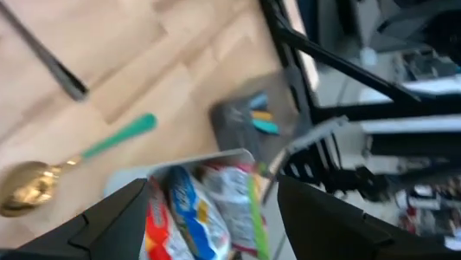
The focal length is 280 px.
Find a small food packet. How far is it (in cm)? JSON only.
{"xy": [230, 181], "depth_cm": 34.4}
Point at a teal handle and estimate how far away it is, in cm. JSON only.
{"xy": [144, 124], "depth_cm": 35.5}
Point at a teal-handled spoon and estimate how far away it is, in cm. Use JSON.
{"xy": [26, 191], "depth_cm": 23.2}
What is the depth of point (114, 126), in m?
0.326
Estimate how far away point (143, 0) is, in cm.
35.9
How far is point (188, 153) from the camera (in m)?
0.414
